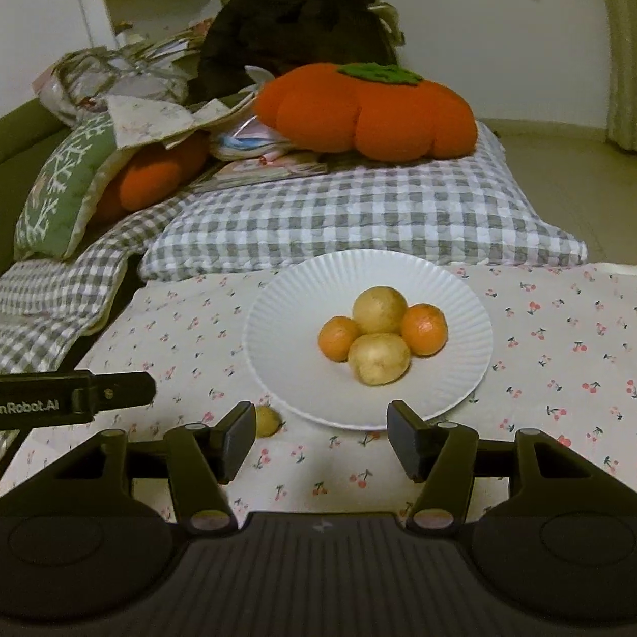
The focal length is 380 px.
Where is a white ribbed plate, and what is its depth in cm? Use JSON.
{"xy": [319, 289], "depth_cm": 38.8}
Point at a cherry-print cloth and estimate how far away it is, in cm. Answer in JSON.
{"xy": [619, 365], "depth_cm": 26.7}
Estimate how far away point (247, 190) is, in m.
0.561
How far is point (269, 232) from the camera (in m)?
0.483
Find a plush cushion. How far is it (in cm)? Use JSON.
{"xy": [70, 183], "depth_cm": 52.0}
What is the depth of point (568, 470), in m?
0.067
